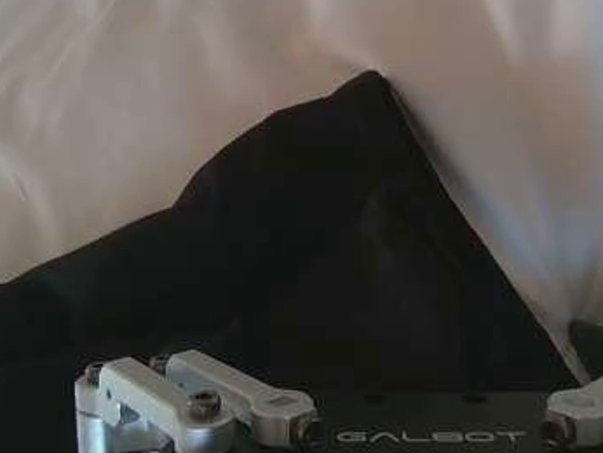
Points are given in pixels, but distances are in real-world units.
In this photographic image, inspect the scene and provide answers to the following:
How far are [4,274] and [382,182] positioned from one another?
16.4cm

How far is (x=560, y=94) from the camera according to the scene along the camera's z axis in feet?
0.57

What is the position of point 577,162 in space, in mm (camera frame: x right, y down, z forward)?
(70, -16, 166)

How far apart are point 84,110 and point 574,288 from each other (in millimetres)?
207

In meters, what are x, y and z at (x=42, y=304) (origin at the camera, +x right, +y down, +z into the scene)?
(-0.085, 0.025, 0.238)

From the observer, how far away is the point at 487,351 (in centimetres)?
17.1

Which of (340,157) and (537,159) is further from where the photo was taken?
(340,157)

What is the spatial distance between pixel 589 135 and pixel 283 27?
12.5cm

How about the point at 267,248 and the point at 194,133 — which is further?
the point at 194,133

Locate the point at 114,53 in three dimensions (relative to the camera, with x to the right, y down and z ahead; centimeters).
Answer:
(-7.9, -7.4, 29.3)

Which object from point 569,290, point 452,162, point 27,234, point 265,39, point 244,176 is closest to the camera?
point 569,290

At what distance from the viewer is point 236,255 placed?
212 millimetres

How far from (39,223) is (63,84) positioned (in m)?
0.07

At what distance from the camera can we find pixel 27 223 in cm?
28.1

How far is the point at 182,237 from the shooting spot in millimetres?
220

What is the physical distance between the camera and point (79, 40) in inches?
12.26

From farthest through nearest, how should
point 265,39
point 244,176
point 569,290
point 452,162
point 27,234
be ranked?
point 27,234 > point 265,39 > point 244,176 > point 452,162 > point 569,290

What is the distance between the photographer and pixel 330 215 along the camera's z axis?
0.20 metres

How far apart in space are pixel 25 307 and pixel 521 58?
0.588 feet

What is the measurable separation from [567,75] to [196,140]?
13.3 cm

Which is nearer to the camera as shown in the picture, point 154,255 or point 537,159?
point 537,159

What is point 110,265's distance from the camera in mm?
229

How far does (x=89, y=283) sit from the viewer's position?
0.755 ft
